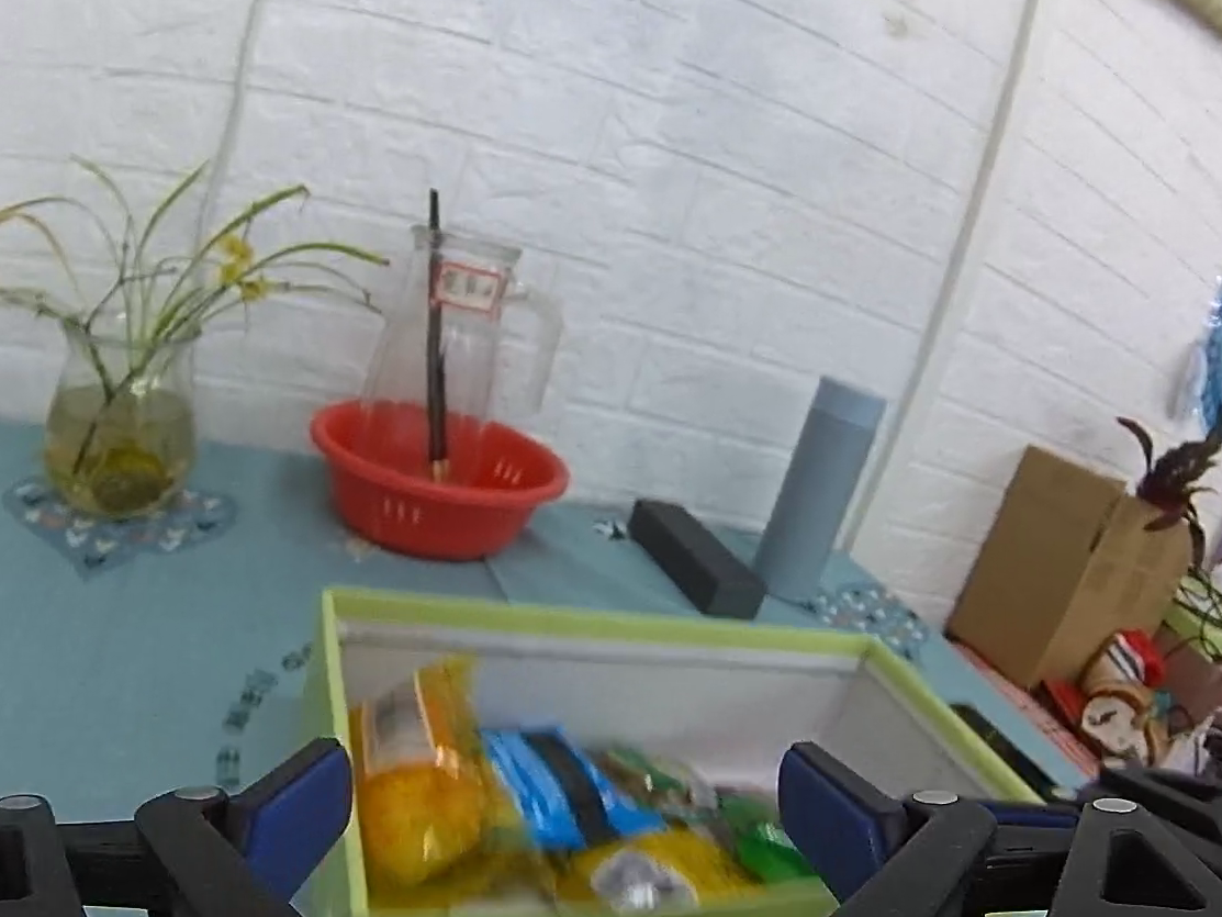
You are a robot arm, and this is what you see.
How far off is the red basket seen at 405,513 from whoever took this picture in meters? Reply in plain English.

The estimated depth of the red basket seen at 405,513 from the camera is 0.521 m.

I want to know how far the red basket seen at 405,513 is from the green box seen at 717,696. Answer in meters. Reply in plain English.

The direct distance between the red basket seen at 405,513 and the green box seen at 717,696 works out to 0.240 m.

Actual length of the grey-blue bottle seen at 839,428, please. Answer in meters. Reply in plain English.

In the real world, the longest dimension of the grey-blue bottle seen at 839,428 is about 0.184 m.

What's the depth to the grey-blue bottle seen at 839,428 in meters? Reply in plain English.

The camera is separated from the grey-blue bottle seen at 839,428 by 0.617 m.

